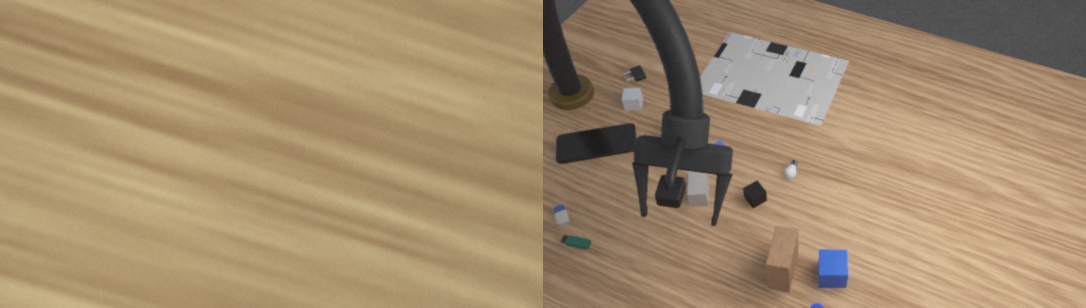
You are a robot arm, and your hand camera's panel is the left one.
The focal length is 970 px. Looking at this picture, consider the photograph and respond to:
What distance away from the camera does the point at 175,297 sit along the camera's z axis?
23.1 centimetres

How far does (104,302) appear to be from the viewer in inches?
9.05

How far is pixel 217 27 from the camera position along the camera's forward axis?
0.23 m

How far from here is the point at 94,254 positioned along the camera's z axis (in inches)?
9.00

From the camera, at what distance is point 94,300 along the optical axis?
230mm

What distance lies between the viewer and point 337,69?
9.07 inches

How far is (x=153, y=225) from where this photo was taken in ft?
0.75
